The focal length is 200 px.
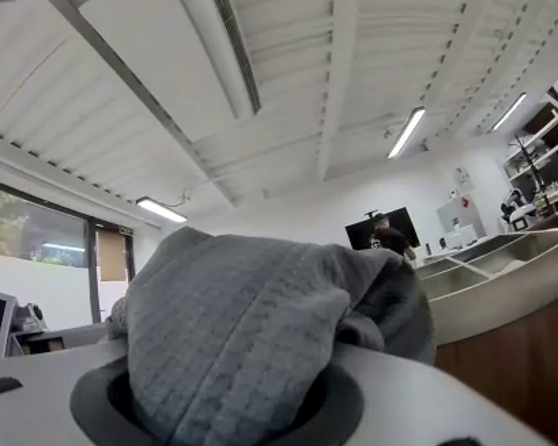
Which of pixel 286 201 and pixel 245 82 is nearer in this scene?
pixel 245 82

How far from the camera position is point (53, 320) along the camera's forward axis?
1.43m

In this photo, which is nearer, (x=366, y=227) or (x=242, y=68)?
(x=242, y=68)

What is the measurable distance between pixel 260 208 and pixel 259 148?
1.51 metres

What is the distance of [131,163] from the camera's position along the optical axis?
2062 millimetres

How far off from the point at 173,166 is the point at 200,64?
167.7 cm

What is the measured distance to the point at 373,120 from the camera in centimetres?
292.4

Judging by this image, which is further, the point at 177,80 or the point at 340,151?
the point at 340,151

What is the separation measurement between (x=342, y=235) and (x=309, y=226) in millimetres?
632

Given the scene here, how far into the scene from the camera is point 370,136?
10.820ft

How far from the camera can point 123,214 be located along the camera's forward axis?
2.70 meters

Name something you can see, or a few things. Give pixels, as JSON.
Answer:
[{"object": "cloth", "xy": [247, 340]}]

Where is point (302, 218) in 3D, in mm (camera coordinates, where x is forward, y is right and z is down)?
(4016, 460, -90)

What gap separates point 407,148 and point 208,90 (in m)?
4.47

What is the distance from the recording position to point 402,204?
3.98 meters

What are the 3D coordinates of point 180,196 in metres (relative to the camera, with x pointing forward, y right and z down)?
(3.243, -1.697, -0.466)

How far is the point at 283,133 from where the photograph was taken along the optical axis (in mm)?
2636

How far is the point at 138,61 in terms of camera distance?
85.7 cm
